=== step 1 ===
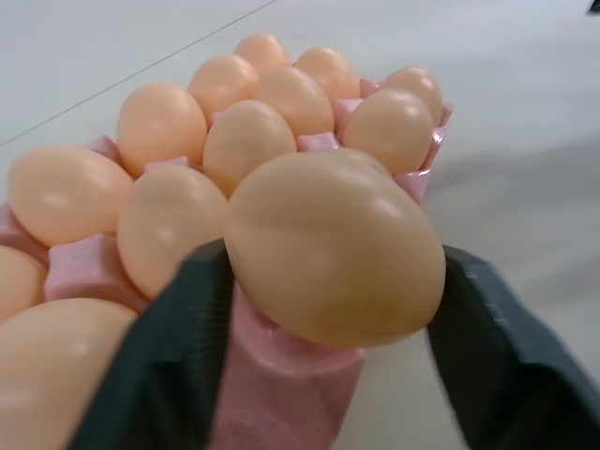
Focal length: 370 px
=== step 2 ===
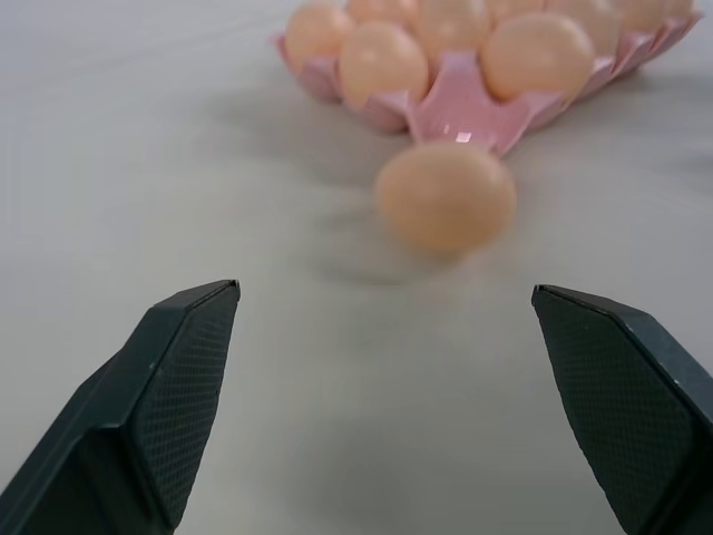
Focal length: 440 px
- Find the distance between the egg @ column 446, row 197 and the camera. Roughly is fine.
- 6 inches
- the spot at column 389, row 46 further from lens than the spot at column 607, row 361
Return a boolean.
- True
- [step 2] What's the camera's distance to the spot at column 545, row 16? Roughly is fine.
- 8 inches
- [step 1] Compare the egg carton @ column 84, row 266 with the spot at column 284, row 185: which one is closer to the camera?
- The spot at column 284, row 185
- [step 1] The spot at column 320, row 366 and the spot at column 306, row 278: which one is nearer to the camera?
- The spot at column 306, row 278
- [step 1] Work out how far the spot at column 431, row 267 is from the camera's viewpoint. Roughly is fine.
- 3 inches
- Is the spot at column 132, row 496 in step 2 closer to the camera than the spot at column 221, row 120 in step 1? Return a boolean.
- True
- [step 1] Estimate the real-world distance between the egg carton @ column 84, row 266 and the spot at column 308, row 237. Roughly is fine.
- 3 inches
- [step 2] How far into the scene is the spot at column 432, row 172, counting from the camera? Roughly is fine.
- 6 inches
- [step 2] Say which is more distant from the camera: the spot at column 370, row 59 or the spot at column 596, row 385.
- The spot at column 370, row 59
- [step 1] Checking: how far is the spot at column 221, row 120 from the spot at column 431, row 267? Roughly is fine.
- 5 inches
